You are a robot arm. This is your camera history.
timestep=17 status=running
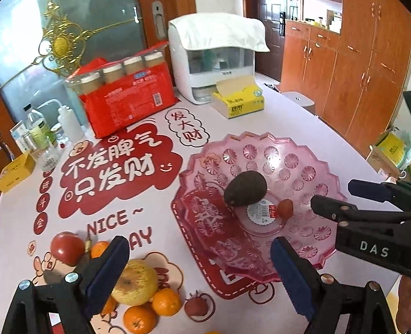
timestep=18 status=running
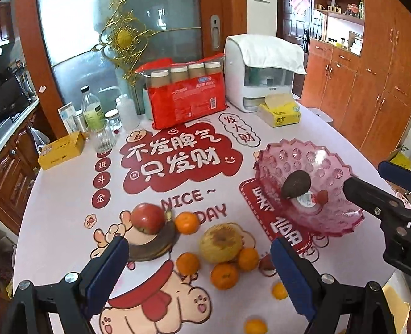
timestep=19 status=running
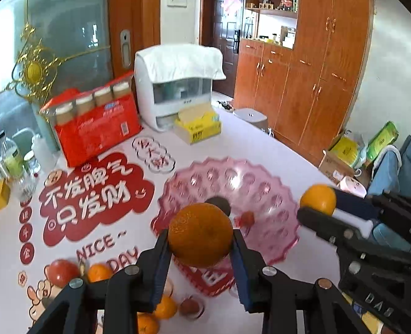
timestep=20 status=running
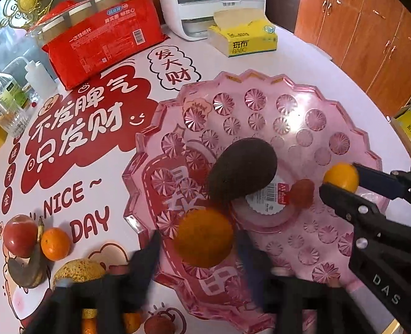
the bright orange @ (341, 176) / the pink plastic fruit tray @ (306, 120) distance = 126mm
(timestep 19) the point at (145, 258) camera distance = 83mm
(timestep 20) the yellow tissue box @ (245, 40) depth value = 326mm
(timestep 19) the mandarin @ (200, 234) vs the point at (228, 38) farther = the point at (228, 38)
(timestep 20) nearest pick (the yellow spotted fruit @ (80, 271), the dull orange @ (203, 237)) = the dull orange
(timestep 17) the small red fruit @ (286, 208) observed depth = 291mm
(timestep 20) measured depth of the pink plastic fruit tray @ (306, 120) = 218mm
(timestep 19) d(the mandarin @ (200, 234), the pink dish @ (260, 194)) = 343mm
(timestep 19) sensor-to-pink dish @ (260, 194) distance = 417mm
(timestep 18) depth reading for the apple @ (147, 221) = 312mm
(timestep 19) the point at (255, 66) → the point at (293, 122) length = 753mm
